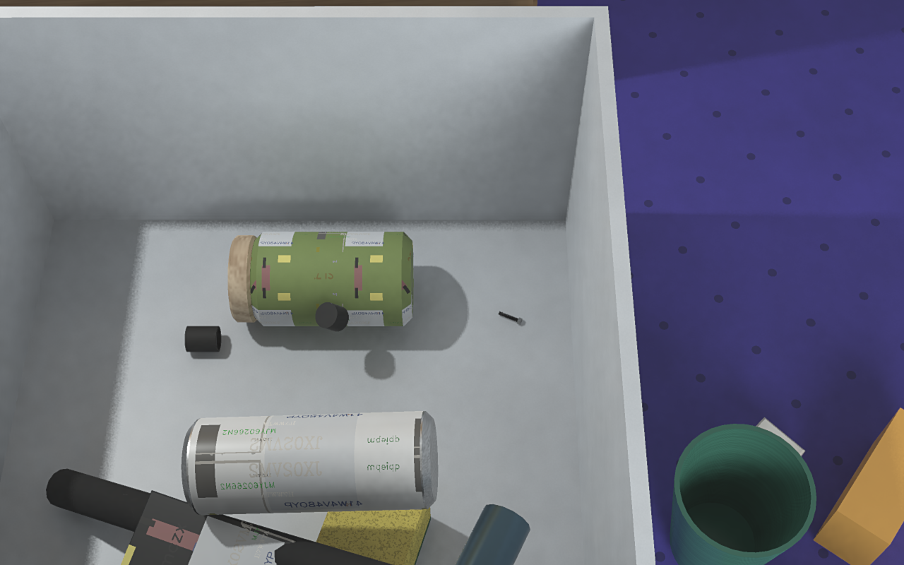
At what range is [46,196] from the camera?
0.868 m

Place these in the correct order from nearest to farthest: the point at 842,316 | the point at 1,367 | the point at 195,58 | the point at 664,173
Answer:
1. the point at 195,58
2. the point at 1,367
3. the point at 842,316
4. the point at 664,173

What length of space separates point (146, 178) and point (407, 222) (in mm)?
191

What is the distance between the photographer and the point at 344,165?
2.738ft

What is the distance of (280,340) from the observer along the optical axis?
2.763 feet

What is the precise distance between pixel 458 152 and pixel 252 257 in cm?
15.8

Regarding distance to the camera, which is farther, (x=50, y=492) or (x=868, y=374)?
(x=868, y=374)

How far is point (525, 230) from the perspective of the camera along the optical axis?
2.914 ft

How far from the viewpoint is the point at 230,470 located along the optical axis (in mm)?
634

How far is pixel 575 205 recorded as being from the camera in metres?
0.819

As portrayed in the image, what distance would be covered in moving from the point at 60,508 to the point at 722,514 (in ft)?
1.415

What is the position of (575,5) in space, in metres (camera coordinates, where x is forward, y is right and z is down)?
(1.006, 0.104, -0.233)

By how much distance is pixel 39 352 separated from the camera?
0.838 m

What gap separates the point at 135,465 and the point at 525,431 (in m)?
0.261

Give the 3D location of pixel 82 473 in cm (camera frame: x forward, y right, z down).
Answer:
(76.8, -23.7, 12.3)

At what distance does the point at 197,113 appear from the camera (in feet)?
2.575

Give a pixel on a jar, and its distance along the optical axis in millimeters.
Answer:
[320,275], 797 millimeters
